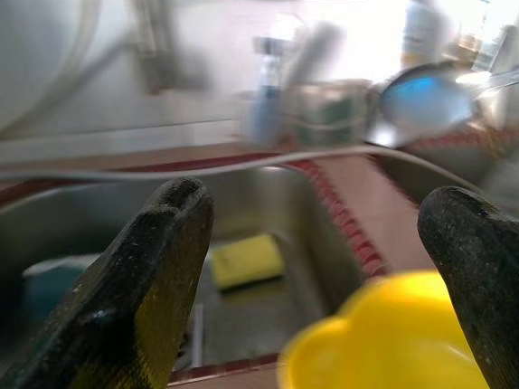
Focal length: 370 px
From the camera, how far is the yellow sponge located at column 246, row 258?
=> Maybe 20.3 in.
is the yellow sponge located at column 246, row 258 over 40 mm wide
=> yes
